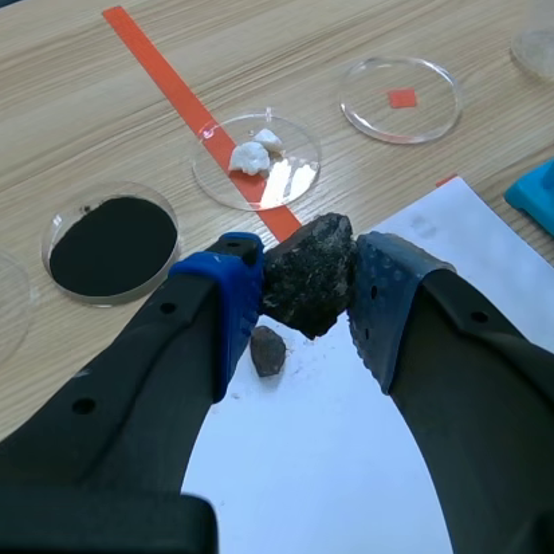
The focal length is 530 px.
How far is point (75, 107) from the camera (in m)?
0.411
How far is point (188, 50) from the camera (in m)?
0.443
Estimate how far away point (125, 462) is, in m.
0.075
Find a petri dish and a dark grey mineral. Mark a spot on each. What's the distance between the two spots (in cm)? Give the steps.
Petri dish: at (425, 118), depth ≈ 39.4 cm
Dark grey mineral: at (306, 268), depth ≈ 14.2 cm
Difference in the image plane ≈ 15.7 cm
Depth difference = 39.4 - 14.2 = 25.2 cm
Distance = √(difference in the image plane² + depth difference²) = √(15.7² + 25.2²) = 29.7 cm
